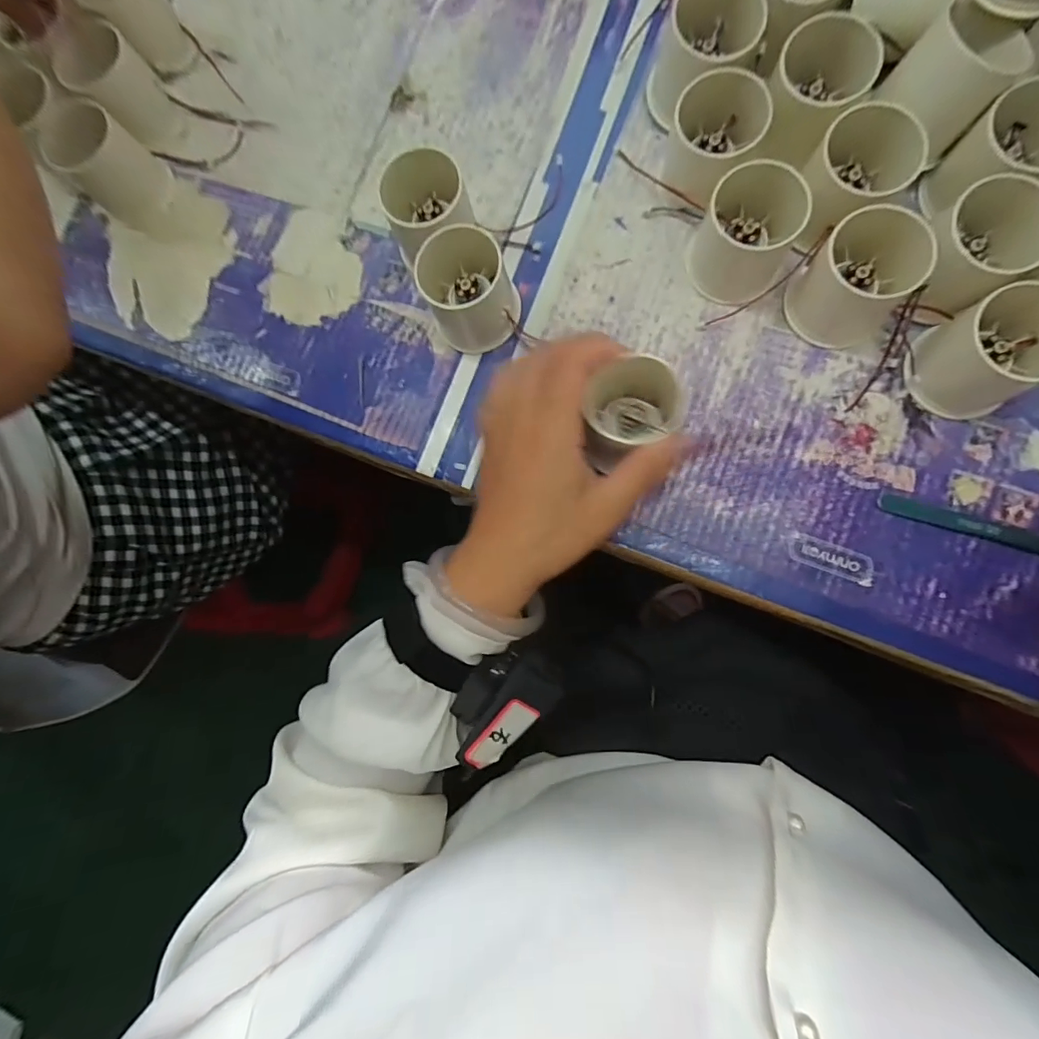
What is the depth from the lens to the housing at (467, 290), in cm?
30.6
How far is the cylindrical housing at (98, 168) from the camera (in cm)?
33.9
